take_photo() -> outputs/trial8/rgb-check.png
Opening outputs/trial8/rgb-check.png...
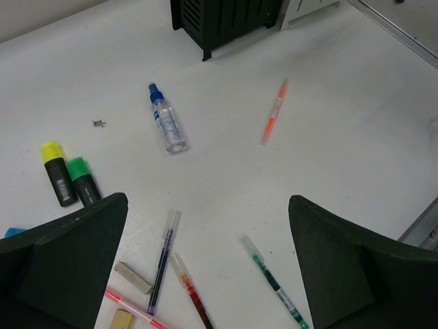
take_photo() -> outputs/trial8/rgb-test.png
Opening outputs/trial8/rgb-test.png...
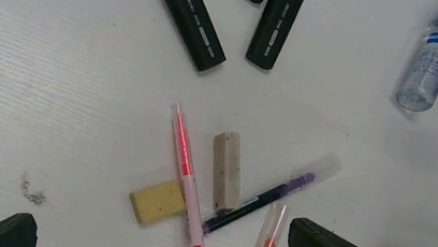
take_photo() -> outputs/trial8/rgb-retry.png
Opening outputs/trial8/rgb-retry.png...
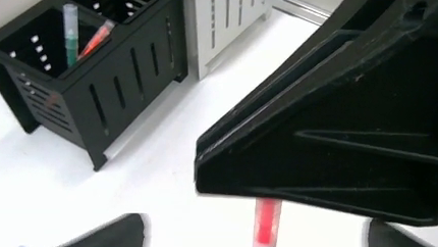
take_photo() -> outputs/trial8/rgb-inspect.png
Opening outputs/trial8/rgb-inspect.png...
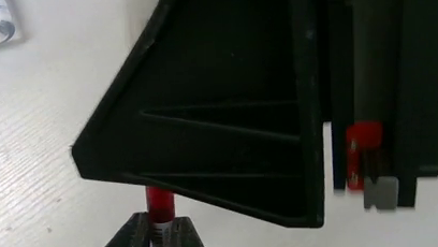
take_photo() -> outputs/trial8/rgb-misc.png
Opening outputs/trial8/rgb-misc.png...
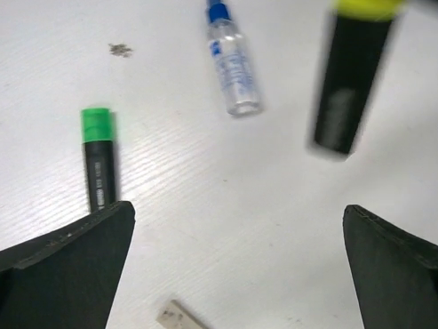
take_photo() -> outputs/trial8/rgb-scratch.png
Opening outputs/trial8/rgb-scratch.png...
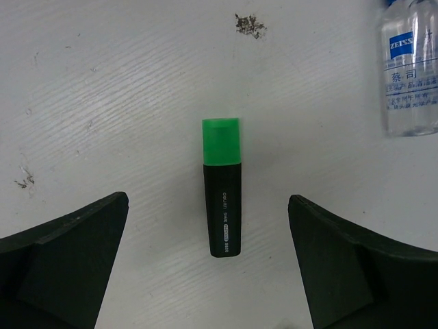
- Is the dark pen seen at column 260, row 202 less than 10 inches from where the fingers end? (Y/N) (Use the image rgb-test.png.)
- Y.
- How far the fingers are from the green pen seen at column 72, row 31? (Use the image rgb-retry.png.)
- Looks like 13.2 inches.
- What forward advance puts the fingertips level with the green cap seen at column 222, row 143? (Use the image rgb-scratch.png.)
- Approximately 2.0 inches.
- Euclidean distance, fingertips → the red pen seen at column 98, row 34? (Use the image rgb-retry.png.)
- Looks like 12.8 inches.
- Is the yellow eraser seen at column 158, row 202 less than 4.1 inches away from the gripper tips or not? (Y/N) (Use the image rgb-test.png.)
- N.
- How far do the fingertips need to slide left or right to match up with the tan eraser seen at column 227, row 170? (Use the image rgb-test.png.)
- Approximately 1.6 inches to the right.
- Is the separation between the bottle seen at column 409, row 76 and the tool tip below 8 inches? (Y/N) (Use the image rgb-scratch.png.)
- Y.
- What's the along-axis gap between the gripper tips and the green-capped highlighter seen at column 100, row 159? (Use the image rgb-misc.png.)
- Roughly 5.0 inches ahead of the tips.
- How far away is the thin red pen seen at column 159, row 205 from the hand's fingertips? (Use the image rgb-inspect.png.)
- About 0.3 inches.
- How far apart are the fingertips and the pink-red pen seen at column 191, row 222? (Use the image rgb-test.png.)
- Around 5.4 inches to the pink-red pen seen at column 191, row 222.
